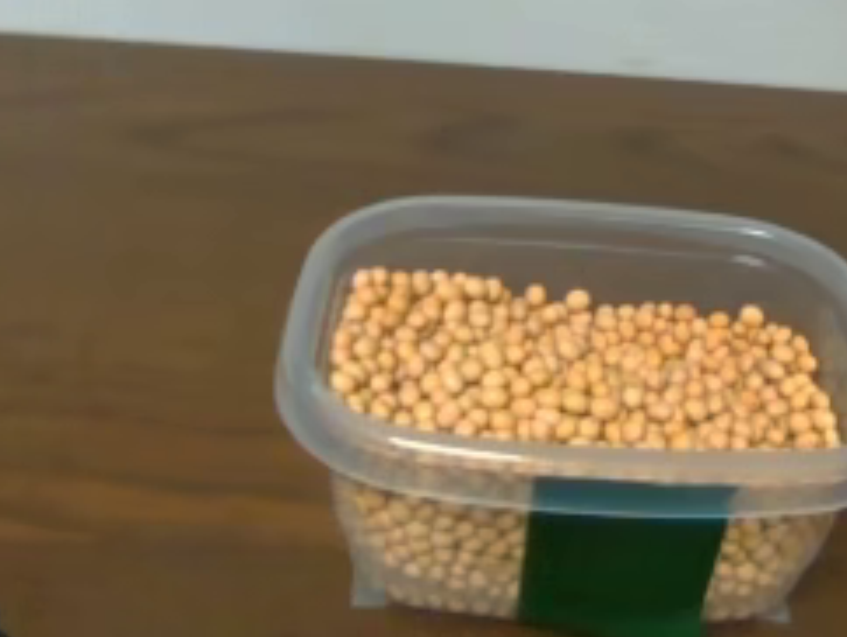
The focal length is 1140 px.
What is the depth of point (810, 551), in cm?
28.5
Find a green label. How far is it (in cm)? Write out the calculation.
Pixel: (617, 572)
Endpoints: (528, 548), (712, 571)
Span in the image = √((712 − 528)² + (571 − 548)²) = 185 px
Real span ≈ 4.5 cm
Depth = focal length × real span / span in the image = 1140 × 4.5 / 185 = 27.7 cm
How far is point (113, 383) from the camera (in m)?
0.370
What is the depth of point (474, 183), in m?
0.507
